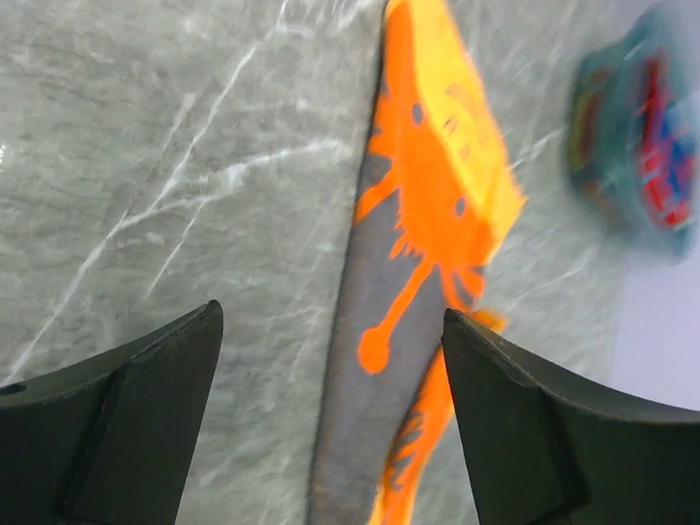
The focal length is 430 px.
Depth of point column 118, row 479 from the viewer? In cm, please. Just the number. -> 8.4
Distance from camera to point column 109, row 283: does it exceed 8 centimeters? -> Yep.
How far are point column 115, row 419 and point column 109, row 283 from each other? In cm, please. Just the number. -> 13.7
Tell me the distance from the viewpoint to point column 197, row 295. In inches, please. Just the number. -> 9.0
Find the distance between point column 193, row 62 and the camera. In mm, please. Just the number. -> 220
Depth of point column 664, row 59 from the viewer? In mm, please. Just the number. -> 470
